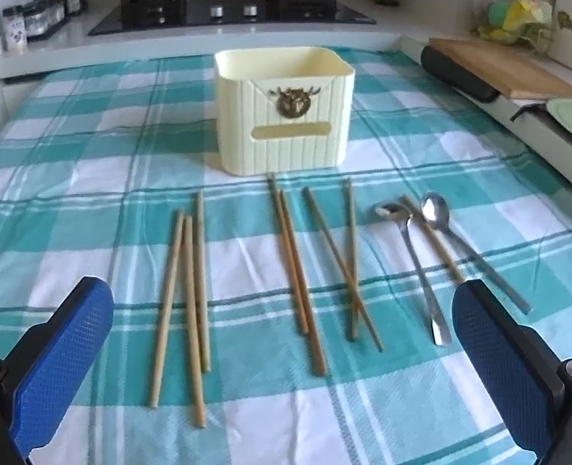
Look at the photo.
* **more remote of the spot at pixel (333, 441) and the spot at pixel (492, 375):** spot at pixel (333, 441)
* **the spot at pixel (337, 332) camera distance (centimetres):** 32.5
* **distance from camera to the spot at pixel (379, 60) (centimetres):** 86.9
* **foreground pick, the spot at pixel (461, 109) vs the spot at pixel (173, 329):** spot at pixel (173, 329)
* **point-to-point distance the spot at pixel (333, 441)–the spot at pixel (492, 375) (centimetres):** 19.3
